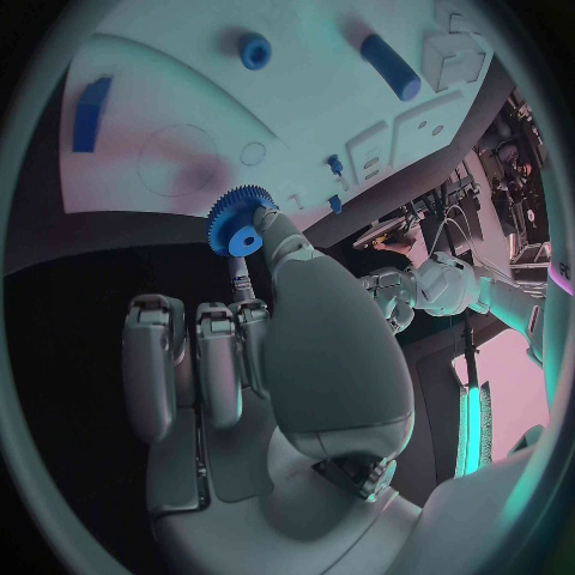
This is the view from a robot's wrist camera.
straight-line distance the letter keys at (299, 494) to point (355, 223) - not in this picture
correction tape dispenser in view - no
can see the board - yes
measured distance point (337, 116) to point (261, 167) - 8.2 centimetres
